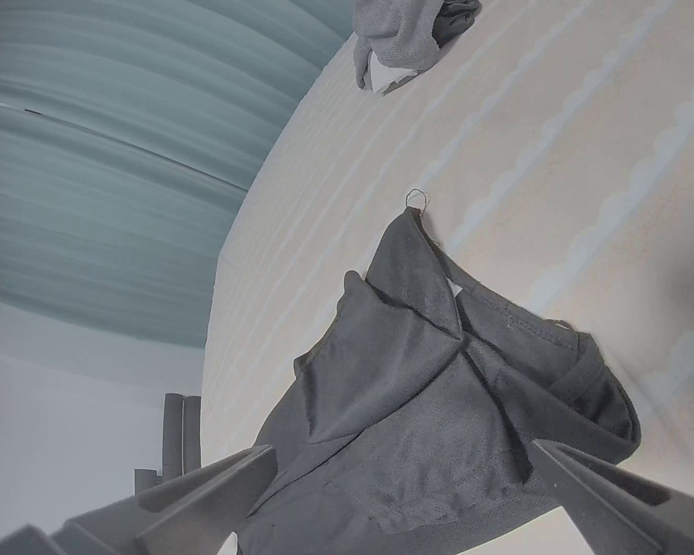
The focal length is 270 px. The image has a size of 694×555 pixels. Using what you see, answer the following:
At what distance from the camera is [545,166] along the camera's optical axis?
14.4cm

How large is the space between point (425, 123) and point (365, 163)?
0.100m

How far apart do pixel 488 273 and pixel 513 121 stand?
132 mm

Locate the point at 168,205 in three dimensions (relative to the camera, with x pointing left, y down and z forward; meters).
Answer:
(1.109, -0.464, 1.549)

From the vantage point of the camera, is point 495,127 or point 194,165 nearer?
point 495,127

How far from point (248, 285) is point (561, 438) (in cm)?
68.9

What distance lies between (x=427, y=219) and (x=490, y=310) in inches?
4.11

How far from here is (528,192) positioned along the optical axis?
5.92 inches

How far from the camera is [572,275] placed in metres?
0.112

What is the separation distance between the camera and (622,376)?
0.245ft

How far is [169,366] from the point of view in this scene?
2.202 metres

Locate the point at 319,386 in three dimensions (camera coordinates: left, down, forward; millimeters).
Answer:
(31, 110, 264)

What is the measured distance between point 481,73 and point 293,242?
14.61 inches

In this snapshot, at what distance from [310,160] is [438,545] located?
634 mm

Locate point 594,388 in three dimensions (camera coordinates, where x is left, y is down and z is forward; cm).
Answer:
(-10.4, 4.5, 7.8)

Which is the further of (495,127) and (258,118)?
(258,118)

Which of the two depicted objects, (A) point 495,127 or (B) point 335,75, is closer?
(A) point 495,127

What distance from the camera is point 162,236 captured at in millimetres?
1674

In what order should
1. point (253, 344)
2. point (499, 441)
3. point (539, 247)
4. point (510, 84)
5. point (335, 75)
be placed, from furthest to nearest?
point (335, 75) > point (253, 344) > point (510, 84) > point (539, 247) > point (499, 441)

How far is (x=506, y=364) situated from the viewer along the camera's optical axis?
11.7 centimetres

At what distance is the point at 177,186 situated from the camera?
1.487 metres

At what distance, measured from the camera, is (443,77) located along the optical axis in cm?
27.6

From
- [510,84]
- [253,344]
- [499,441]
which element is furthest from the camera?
[253,344]
